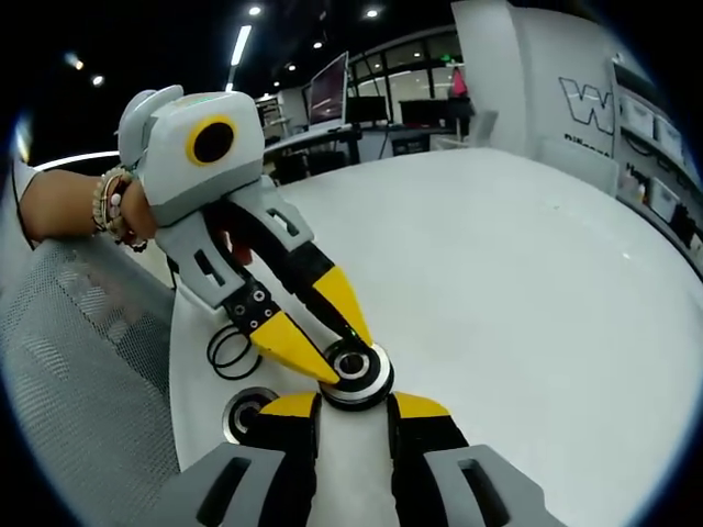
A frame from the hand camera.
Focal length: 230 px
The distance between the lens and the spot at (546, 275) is 18 centimetres.
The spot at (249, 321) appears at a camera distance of 10 centimetres.
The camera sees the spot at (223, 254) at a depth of 11 centimetres.
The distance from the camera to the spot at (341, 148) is 226 centimetres.
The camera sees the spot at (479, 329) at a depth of 15 centimetres.
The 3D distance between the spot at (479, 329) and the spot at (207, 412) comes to 20 centimetres.
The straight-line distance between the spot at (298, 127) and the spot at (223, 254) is 532 centimetres.
